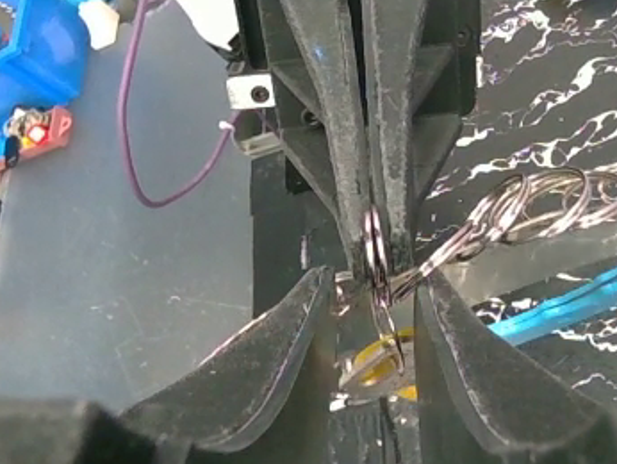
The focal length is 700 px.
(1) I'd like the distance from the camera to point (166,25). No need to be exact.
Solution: Point (166,25) lies at roughly 90 centimeters from the camera.
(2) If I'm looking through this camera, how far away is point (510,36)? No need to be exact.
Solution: Point (510,36) appears at a camera distance of 62 centimeters.
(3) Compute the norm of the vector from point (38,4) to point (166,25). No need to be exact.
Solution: The distance from point (38,4) to point (166,25) is 16 centimeters.
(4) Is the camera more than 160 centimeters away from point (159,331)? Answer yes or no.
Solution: no
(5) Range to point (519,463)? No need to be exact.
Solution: The z-distance from the camera to point (519,463) is 4 centimeters.
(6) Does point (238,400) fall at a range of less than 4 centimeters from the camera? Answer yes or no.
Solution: no
